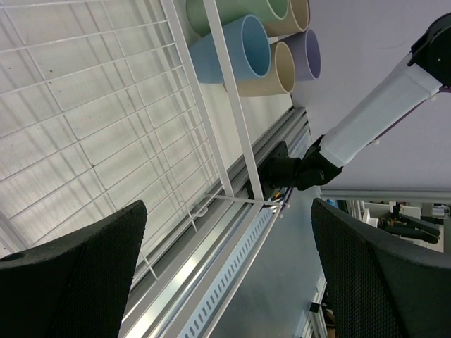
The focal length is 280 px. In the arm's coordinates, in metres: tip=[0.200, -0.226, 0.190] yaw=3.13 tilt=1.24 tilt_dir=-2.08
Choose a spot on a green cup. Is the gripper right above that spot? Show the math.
Green cup: pixel (268, 10)
Spot straight below the gripper: (66, 201)
Offset right in the image ≈ 0.167 m
Offset up in the image ≈ 0.234 m
Image right, in the arm's axes = (cos(yaw), sin(yaw)) = (cos(3.13), sin(3.13)) = (-1.000, 0.012)
Image up, in the arm's axes = (-sin(yaw), cos(yaw)) = (-0.012, -1.000)
Move = offset right * image right + offset up * image up = 0.167 * (-1.000, 0.012) + 0.234 * (-0.012, -1.000) = (-0.170, -0.232) m
Target = tip + move = (0.200, -0.226) + (-0.170, -0.232) = (0.030, -0.458) m
Length of the move = sqrt((-0.170)^2 + (-0.232)^2) = 0.288 m
Lined up (within 0.02 m)? 0.288 >= 0.02, so no
